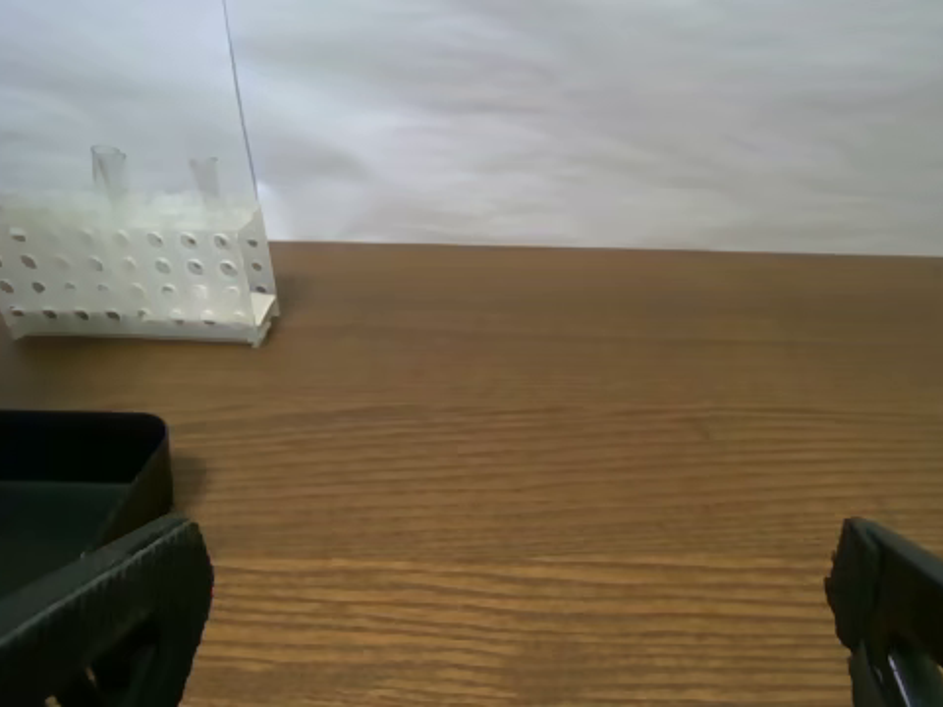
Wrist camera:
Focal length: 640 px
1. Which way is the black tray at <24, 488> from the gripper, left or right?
left
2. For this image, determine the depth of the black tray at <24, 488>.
33.0 cm
